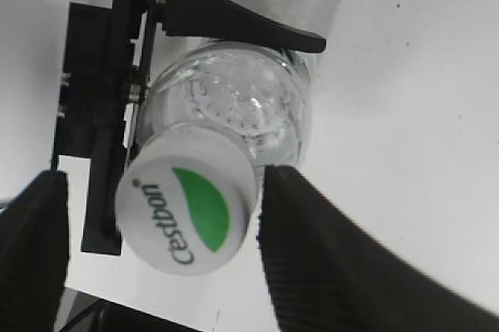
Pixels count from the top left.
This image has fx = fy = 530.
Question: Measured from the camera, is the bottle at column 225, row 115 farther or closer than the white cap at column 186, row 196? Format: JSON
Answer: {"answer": "farther"}

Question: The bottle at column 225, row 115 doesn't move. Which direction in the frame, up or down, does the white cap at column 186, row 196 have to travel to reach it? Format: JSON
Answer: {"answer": "up"}

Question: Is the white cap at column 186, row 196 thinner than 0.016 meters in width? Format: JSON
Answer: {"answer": false}

